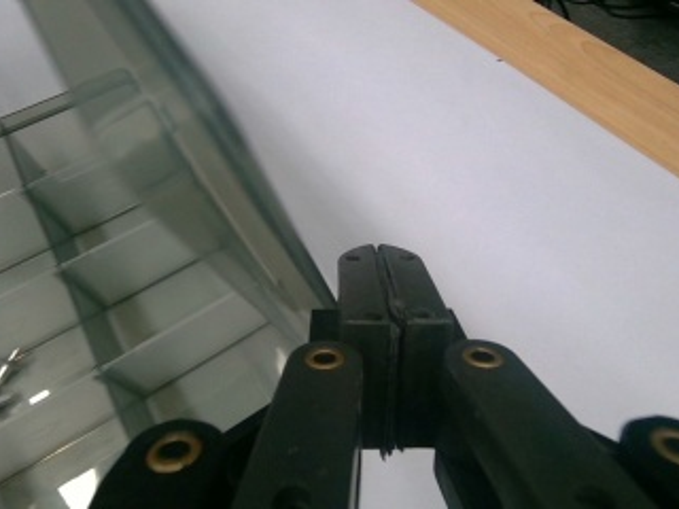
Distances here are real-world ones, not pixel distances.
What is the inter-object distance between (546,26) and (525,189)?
0.179m

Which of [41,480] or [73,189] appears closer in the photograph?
[41,480]

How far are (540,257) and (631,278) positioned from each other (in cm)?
4.4

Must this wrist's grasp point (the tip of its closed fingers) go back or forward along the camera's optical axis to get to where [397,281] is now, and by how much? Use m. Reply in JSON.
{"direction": "back", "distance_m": 0.021}

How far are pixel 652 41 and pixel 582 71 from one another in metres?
1.365

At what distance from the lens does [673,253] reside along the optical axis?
9.12 inches

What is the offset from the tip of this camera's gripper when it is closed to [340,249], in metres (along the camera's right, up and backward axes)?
(-0.008, 0.009, -0.121)

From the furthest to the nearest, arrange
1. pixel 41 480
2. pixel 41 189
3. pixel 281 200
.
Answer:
1. pixel 281 200
2. pixel 41 189
3. pixel 41 480

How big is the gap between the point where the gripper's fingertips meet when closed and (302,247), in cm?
12.5

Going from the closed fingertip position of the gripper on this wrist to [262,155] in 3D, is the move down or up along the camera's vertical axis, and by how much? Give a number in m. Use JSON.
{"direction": "up", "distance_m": 0.063}

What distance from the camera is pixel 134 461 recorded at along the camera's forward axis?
0.054 metres

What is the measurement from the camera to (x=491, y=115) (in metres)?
0.279

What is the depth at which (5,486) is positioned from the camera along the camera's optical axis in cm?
17.7

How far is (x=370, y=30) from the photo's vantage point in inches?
12.63

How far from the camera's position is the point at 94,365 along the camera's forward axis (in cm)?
20.3

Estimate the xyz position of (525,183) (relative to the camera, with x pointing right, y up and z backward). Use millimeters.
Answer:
(102, 39, -254)

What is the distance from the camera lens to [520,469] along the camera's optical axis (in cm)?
5.0

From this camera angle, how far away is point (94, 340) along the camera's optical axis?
0.208 meters

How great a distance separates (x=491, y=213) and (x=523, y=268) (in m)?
0.035

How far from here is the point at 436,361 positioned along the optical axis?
0.078 metres

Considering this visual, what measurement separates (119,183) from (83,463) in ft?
0.428

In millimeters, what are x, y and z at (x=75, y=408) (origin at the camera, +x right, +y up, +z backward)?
(-99, -58, -172)

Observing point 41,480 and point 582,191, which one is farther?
point 582,191

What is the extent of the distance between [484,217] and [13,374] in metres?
0.235

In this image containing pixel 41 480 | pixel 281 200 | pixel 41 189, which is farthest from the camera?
pixel 281 200

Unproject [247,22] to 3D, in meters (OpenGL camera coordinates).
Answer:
(-0.066, 0.165, -0.325)
